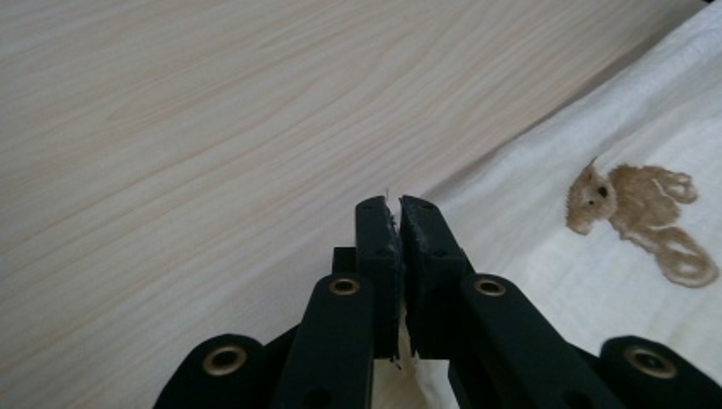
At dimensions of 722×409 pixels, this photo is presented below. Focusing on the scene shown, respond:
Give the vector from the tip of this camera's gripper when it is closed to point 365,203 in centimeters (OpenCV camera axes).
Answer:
(-0.8, -0.8, 0.6)

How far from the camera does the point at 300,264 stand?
0.164m

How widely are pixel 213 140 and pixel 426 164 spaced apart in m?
0.115

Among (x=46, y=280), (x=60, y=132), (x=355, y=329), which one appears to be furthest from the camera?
(x=60, y=132)

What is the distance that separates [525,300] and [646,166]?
186 mm

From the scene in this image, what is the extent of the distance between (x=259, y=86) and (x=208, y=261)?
0.114m

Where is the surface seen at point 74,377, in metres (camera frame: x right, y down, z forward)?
(-0.107, 0.064, 0.137)

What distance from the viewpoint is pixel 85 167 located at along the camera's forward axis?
18.6cm

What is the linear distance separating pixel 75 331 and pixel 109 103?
130mm

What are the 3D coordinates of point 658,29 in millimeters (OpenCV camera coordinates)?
(220, -130, 272)

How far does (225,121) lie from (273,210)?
66 millimetres

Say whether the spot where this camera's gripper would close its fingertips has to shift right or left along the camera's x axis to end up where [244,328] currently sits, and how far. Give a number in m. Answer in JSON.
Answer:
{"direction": "left", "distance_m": 0.057}

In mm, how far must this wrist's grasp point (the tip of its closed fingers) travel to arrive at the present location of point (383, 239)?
25

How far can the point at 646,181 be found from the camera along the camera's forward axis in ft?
0.642

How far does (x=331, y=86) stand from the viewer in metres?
0.225

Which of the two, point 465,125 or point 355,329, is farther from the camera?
point 465,125

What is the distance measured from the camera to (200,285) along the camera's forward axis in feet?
0.515

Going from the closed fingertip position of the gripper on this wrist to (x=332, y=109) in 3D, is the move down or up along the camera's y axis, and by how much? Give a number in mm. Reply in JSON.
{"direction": "up", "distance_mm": 63}

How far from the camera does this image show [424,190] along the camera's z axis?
0.188 metres

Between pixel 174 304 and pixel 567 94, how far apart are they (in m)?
0.247

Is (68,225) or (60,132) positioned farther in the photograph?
(60,132)

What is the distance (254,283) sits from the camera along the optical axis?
159 mm

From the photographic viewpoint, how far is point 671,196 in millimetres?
191

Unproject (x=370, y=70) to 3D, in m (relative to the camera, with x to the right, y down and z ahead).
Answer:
(0.006, -0.085, 0.235)

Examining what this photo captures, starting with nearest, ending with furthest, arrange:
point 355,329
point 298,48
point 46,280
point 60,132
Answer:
1. point 355,329
2. point 46,280
3. point 60,132
4. point 298,48

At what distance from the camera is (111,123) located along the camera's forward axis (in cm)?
20.2

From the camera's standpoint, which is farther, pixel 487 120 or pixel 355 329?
pixel 487 120
